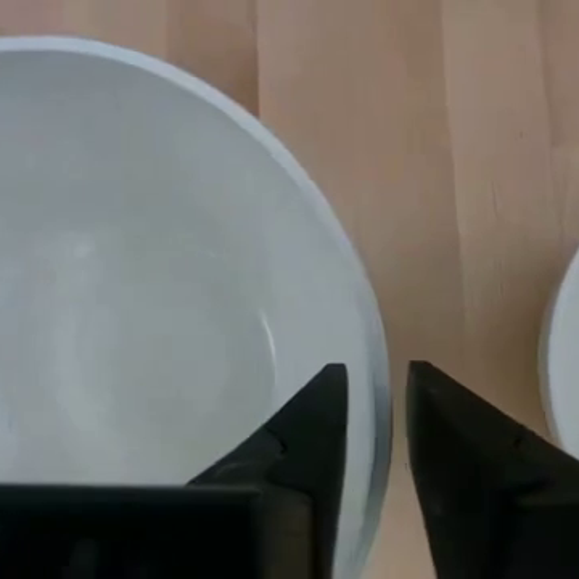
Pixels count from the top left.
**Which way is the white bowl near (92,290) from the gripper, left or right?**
Should be left.

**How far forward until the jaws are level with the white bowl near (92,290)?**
Looks like 64mm.

